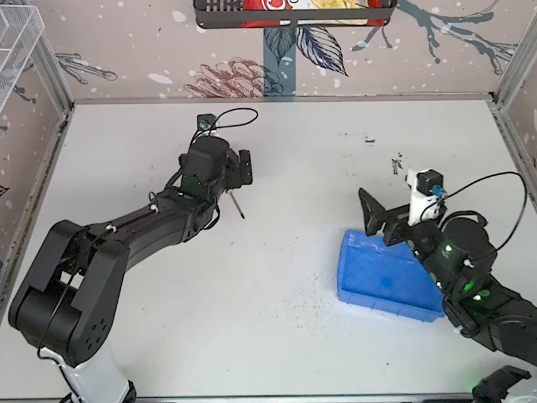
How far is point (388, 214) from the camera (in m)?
0.725
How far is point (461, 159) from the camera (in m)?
1.106
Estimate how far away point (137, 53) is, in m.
1.165
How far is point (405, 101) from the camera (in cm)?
126.3
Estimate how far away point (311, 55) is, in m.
1.184
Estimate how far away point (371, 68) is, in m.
1.219
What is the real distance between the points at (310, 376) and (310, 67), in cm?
73.3
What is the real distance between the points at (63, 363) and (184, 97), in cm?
86.2
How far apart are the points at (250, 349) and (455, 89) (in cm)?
86.9
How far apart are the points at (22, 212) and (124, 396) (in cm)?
58.2
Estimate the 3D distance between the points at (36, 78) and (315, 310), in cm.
87.0
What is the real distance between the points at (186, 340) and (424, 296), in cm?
46.6
